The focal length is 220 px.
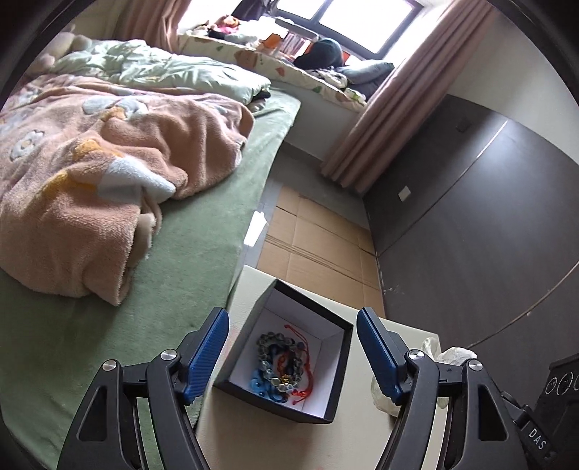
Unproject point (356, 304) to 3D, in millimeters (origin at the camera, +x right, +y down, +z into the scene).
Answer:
(299, 246, 970)

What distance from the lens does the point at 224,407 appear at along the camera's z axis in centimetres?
16.5

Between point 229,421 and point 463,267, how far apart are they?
0.918 meters

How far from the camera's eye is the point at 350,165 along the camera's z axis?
57.73 inches

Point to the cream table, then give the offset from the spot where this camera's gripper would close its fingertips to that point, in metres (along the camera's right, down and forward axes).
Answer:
[250, 285], offset (-0.050, 0.007, 0.138)

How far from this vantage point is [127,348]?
0.152 metres

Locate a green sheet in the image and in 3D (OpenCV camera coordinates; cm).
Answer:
(163, 289), at (-13.7, 4.1, 20.8)

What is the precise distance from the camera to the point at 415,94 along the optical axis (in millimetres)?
985

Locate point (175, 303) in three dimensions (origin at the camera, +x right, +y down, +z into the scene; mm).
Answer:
(-121, 55, 208)

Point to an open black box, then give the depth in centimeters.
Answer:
(336, 365), 20.2 centimeters

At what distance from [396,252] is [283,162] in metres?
0.960

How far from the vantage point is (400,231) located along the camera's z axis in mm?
1165

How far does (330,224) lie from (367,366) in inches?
41.74

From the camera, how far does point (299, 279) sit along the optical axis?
910 mm

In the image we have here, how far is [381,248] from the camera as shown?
4.158ft

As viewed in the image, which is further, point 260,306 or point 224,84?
point 224,84

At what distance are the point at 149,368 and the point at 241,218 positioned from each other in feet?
0.965

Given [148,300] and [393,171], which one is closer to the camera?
[148,300]

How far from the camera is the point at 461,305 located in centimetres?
63.9

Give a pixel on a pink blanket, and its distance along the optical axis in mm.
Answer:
[108,180], 154 mm

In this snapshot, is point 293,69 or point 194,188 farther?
point 293,69
